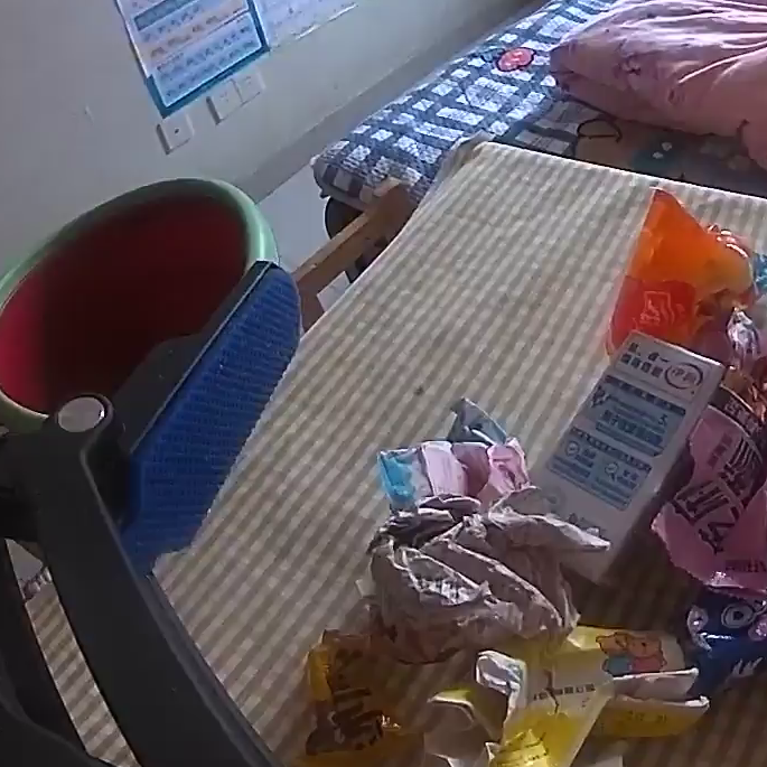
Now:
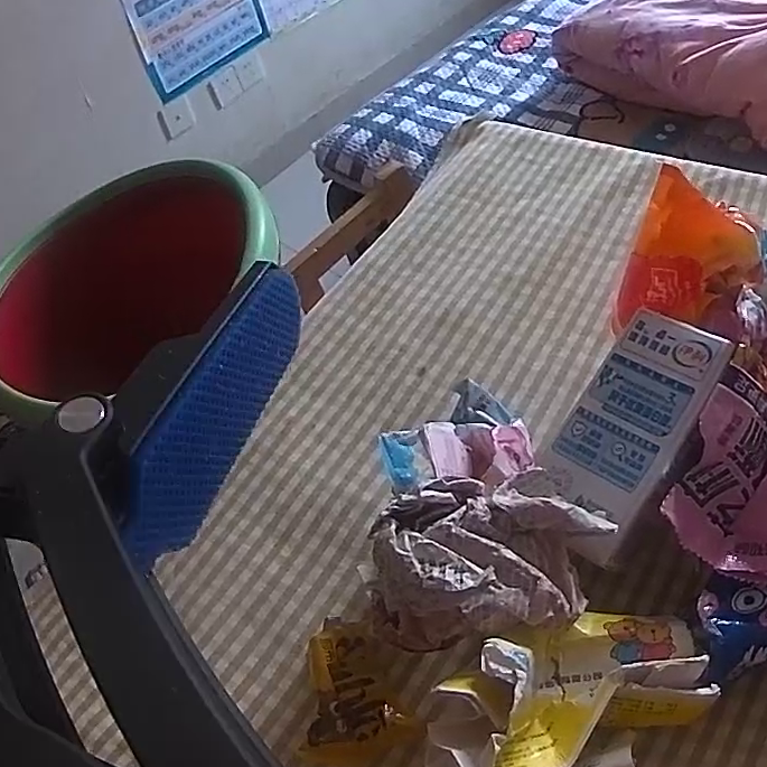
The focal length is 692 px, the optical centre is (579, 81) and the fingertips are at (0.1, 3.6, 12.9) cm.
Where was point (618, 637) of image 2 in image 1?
[610, 651]
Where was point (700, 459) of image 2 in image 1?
[690, 479]
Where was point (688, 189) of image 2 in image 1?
[680, 214]
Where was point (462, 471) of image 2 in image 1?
[459, 489]
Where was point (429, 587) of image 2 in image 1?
[425, 602]
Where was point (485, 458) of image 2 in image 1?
[481, 476]
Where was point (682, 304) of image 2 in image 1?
[674, 326]
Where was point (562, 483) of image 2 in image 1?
[556, 501]
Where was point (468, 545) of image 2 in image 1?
[464, 561]
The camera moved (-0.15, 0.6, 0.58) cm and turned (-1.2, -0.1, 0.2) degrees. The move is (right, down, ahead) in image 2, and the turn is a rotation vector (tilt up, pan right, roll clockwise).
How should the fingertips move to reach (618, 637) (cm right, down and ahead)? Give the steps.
In image 1: (610, 651)
Lens distortion: too large to triangulate
Depth ≈ 20.5 cm
Right of the camera ≈ 1.6 cm
Down from the camera ≈ 21.8 cm
Offset = (right, down, depth) - fingertips = (1.6, 21.8, 20.5) - (0.1, 3.6, 12.9) = (1.5, 18.2, 7.6) cm
Would closing now pinch that exact spot? no
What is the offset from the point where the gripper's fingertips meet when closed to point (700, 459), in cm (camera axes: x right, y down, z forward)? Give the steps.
In image 1: (690, 479)
Lens distortion: too large to triangulate
Depth ≈ 24.9 cm
Right of the camera ≈ 5.0 cm
Down from the camera ≈ 15.5 cm
Offset = (right, down, depth) - fingertips = (5.0, 15.5, 24.9) - (0.1, 3.6, 12.9) = (4.9, 11.9, 12.0) cm
Would closing now pinch that exact spot? no
